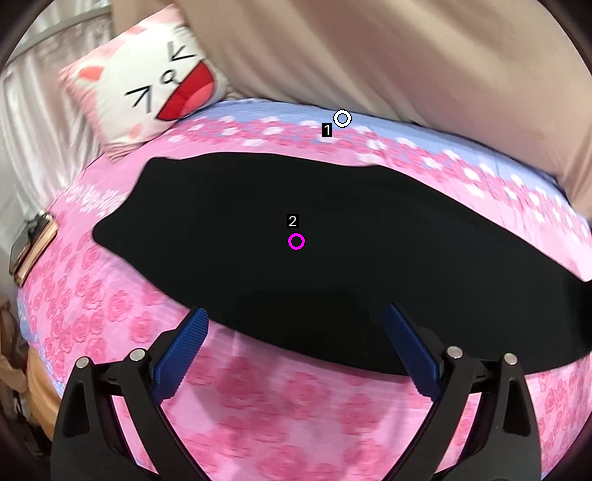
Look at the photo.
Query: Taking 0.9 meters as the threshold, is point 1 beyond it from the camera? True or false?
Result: False.
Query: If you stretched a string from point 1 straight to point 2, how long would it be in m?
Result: 0.346 meters.
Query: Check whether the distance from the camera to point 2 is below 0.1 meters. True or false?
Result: False.
